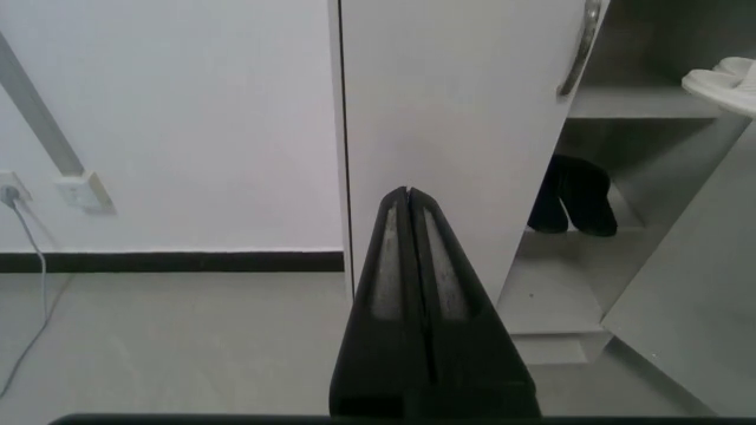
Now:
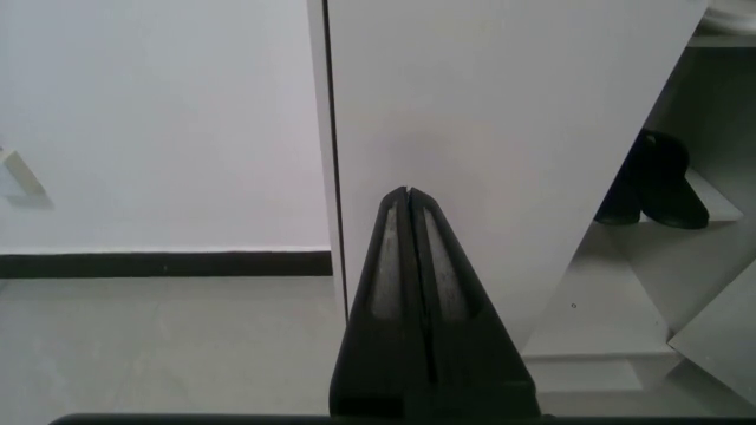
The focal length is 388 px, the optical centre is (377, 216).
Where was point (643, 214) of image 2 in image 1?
[571, 225]
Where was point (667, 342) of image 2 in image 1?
[600, 323]
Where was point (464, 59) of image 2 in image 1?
[431, 137]
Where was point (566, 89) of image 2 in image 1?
[495, 152]
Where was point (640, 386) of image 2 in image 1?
[585, 359]
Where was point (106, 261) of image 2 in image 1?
[155, 258]
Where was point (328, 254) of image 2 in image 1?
[340, 253]
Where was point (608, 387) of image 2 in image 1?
[560, 360]
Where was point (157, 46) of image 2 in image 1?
[213, 97]
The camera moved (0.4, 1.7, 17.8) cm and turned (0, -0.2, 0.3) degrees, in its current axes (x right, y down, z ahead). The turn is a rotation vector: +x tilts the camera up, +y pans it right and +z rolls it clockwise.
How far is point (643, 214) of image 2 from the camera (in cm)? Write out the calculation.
Match in image 1: (571, 225)
Lens distortion: small
Corrected for the turn = (571, 225) rotated by (0, 0.2, -0.3) degrees = (573, 224)
Shift in x = 573 - 643 = -70 px
Pixels from centre = 573 - 377 = 196 px
Depth = (focal length * move right - pixels from centre * move ahead) / shift = (388 * 0.4 - 196 * 17.8) / (-70) = (155.2 - 3488.8) / (-70) = -3333.6 / (-70) = 47.6 cm
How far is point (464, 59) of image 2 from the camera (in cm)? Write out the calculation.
Match in image 1: (431, 137)
Lens distortion: small
Corrected for the turn = (431, 137) rotated by (0, 0.2, -0.3) degrees = (432, 137)
Shift in y = 137 - 59 = 78 px
Pixels from centre = 137 - 216 = -79 px
Depth = (focal length * move down - pixels from centre * move ahead) / shift = (388 * 1.7 - (-79) * 17.8) / 78 = (659.6 - (-1406.2)) / 78 = 2065.8 / 78 = 26.5 cm
